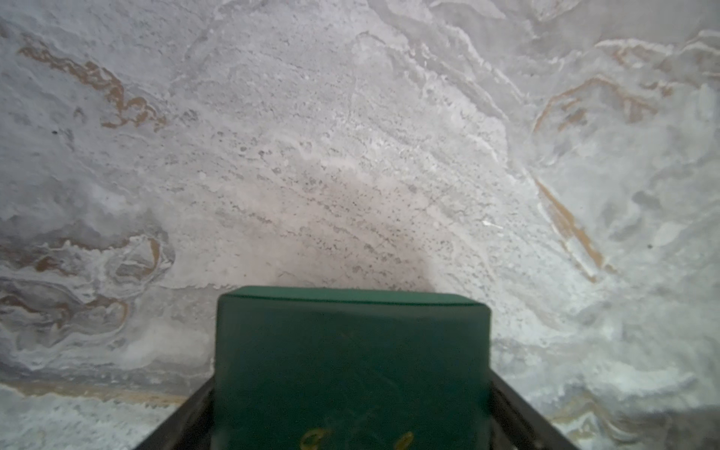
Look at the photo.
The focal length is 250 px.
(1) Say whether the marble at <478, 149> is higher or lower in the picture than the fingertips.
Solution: In the picture, the marble at <478, 149> appears higher than the fingertips.
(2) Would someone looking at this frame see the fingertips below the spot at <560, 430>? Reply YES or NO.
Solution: NO.
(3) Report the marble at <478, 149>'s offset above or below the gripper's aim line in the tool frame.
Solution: Shift 6.7 cm up.
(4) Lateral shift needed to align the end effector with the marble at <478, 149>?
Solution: About 5.8 cm to the right.
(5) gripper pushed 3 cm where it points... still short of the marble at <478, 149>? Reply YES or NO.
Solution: YES
